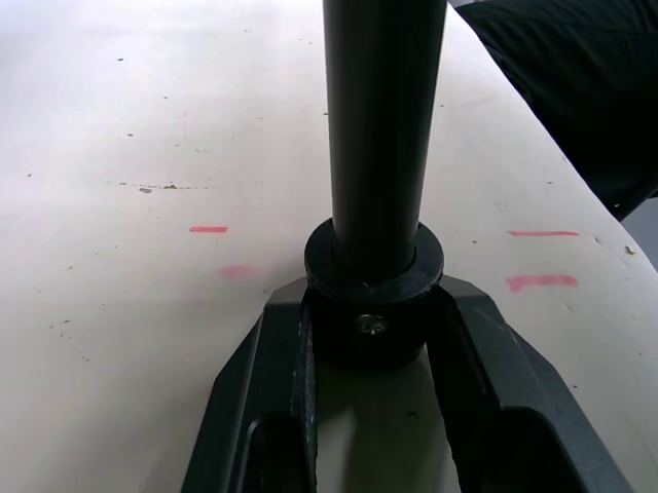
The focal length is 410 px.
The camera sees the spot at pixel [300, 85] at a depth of 8 inches.
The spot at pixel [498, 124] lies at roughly 7 inches from the camera.
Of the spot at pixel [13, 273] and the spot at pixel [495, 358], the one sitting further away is the spot at pixel [13, 273].
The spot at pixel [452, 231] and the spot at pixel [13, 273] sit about 5 inches from each other.
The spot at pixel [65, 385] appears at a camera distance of 4 inches.
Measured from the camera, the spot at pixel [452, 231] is 5 inches away.
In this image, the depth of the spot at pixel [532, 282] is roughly 5 inches.
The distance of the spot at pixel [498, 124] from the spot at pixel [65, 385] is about 7 inches.
